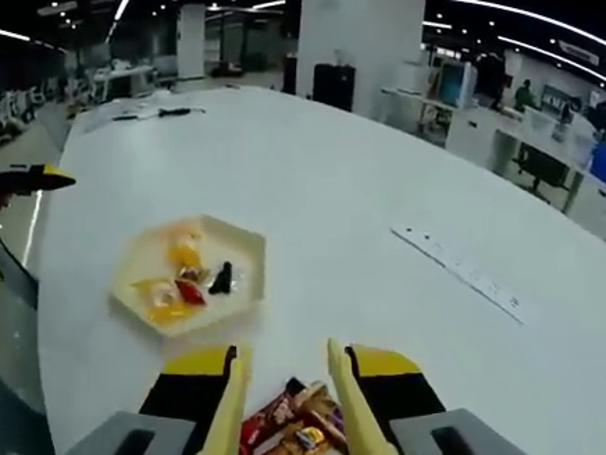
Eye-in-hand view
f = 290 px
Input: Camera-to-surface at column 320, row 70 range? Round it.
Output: 2.6 meters
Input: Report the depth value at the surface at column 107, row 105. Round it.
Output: 1.2 meters
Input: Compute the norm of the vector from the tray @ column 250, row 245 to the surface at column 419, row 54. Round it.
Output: 3.5 meters
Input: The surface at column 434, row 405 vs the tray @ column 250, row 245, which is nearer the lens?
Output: The surface at column 434, row 405
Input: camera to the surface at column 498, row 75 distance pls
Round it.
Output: 2.9 meters
